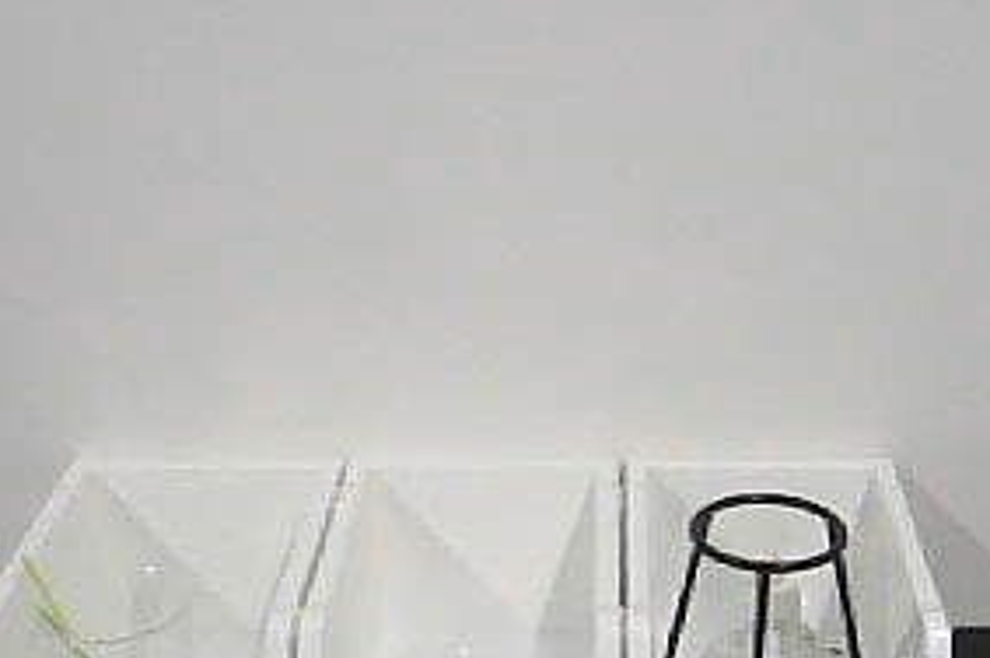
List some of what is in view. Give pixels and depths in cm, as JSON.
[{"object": "clear beaker with yellow stick", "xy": [134, 656], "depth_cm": 99.4}]
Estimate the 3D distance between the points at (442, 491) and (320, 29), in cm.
26.4
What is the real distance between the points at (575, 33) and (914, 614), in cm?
34.5
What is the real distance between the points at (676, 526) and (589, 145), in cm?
22.4
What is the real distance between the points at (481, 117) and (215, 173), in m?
0.145
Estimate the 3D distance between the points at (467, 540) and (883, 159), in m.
0.318
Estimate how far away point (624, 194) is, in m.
0.931
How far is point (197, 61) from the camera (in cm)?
89.4
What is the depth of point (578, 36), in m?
0.893
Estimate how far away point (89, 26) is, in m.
0.894
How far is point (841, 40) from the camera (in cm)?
89.7
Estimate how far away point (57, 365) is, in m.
0.964
